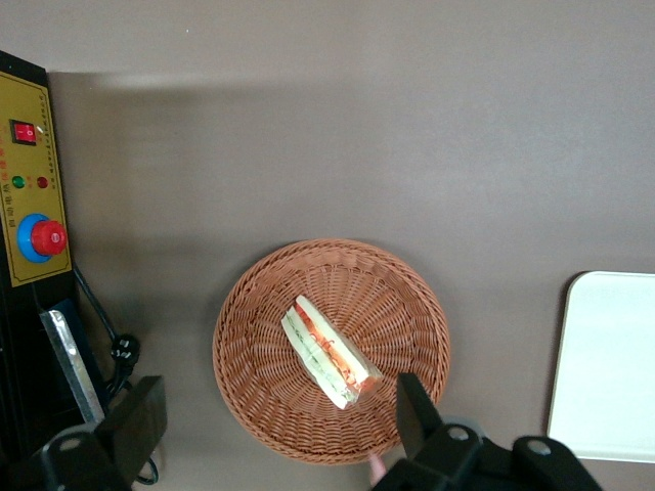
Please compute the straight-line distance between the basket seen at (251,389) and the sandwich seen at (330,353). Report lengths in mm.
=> 143 millimeters
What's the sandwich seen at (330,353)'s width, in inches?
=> 2.3 inches
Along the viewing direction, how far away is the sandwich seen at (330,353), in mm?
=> 458 millimeters
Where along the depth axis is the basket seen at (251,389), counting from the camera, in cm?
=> 52.8 centimeters
